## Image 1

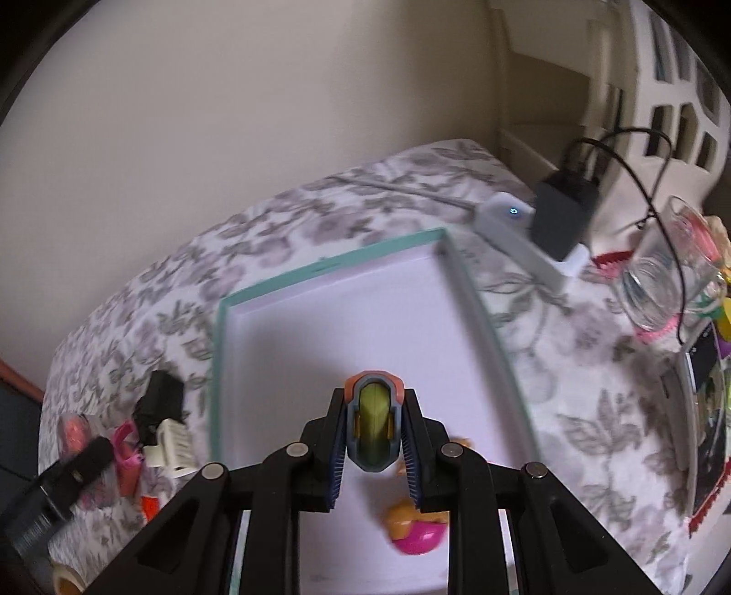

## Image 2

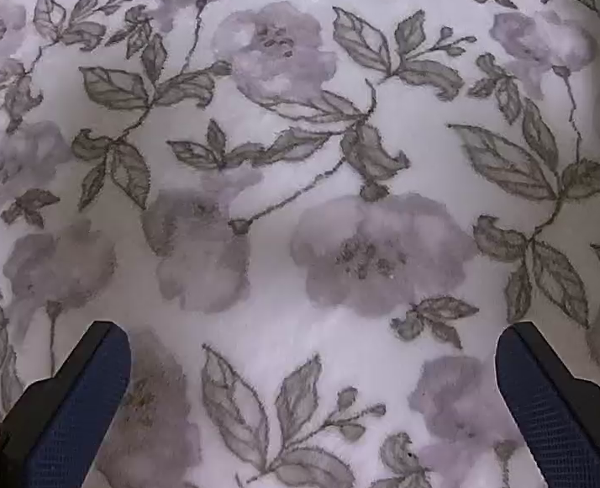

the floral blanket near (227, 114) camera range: 10.1 inches.
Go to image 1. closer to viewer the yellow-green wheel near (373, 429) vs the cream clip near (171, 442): The yellow-green wheel.
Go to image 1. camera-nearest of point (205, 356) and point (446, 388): Point (446, 388).
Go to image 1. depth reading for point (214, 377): 8.5 inches.
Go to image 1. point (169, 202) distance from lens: 13.9 inches.
